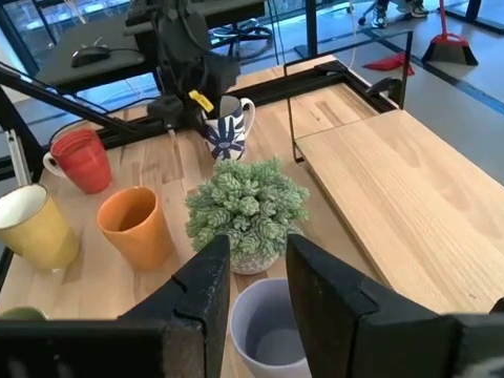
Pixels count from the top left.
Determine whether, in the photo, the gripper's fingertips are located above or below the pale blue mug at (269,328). above
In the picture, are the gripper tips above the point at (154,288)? yes
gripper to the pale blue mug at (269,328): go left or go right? right
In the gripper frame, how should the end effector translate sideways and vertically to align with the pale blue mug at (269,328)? right by 3.3 cm; down by 20.5 cm
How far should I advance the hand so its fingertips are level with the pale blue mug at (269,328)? approx. 18.6 cm
